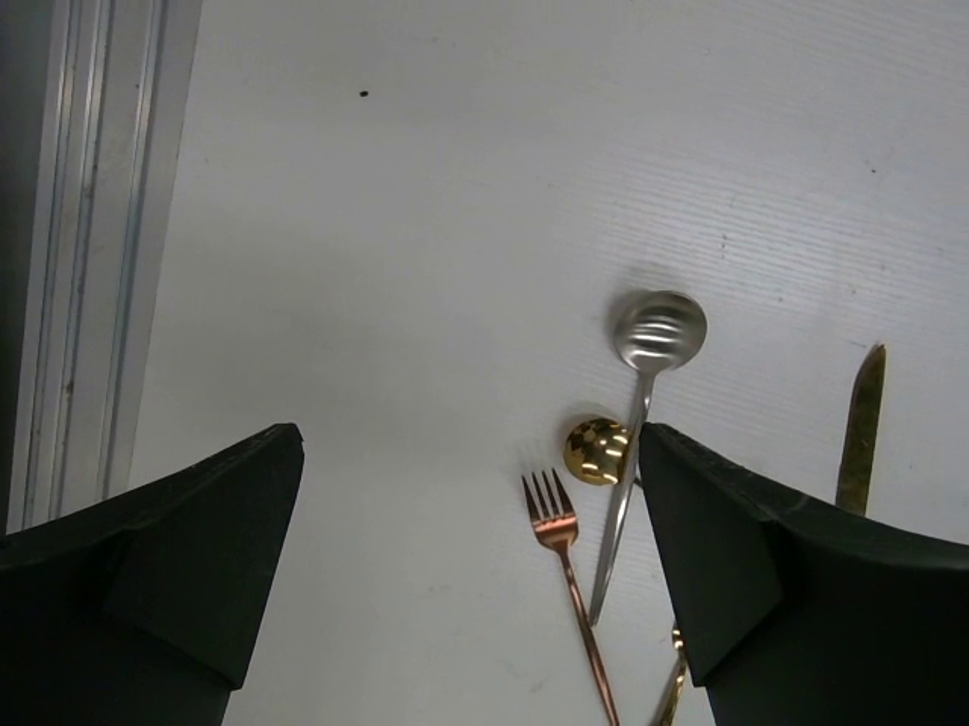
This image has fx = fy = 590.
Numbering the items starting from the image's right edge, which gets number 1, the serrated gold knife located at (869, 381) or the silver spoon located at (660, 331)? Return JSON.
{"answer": "the serrated gold knife"}
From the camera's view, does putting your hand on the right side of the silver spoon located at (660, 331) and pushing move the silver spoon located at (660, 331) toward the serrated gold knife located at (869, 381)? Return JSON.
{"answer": "no"}
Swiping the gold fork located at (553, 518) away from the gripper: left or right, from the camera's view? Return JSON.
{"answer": "right"}
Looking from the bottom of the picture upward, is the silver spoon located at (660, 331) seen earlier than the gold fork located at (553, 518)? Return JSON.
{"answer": "no"}
